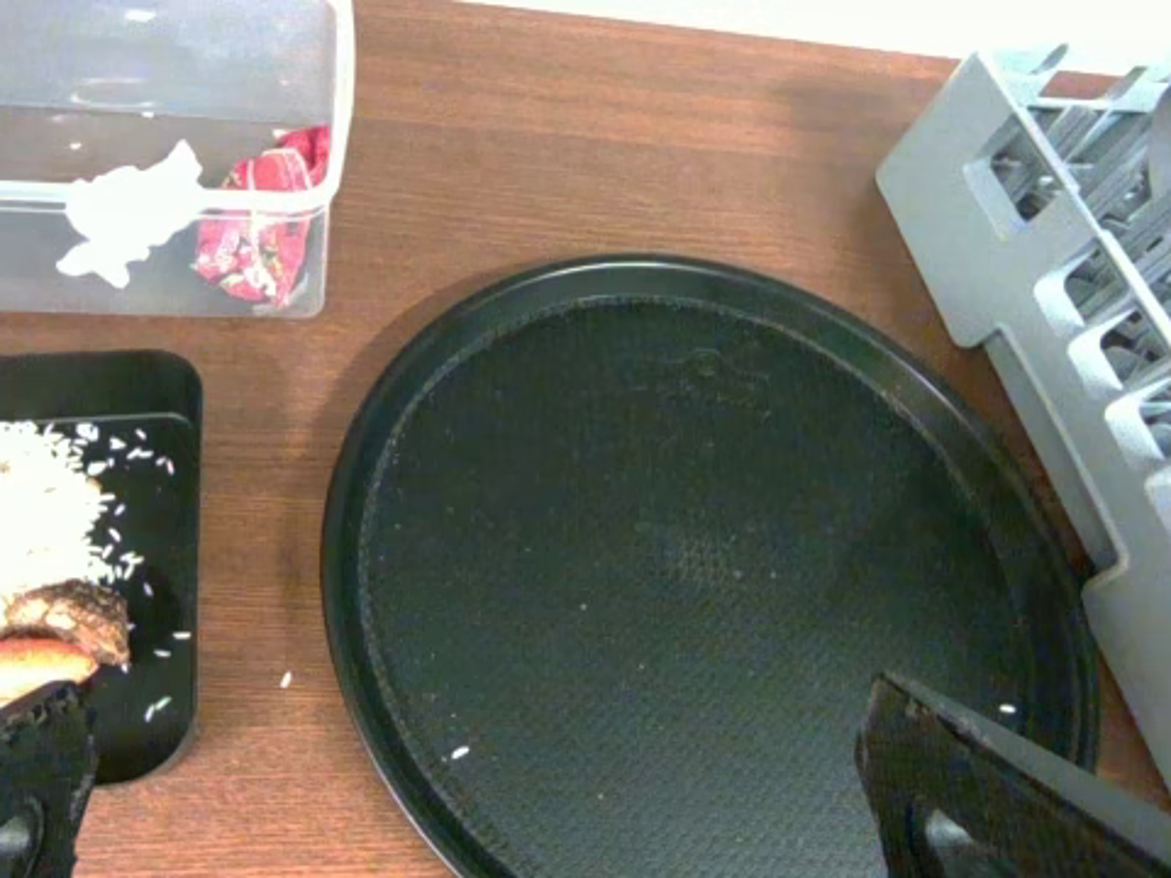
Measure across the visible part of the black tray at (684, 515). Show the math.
Physical span ≈ 36.8 cm
Edge pixels: (325, 565), (1064, 565)
Span in pixels = 1064 - 325 = 739 px
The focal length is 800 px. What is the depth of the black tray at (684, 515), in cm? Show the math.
Depth = focal length · physical span / span in pixels = 800 · 36.8 / 739 = 39.8 cm
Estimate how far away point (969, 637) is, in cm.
38.4
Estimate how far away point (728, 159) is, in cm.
54.6
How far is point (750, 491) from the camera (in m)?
0.411
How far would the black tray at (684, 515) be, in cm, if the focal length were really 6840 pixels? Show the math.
Depth = focal length · physical span / span in pixels = 6840 · 36.8 / 739 = 340.6 cm
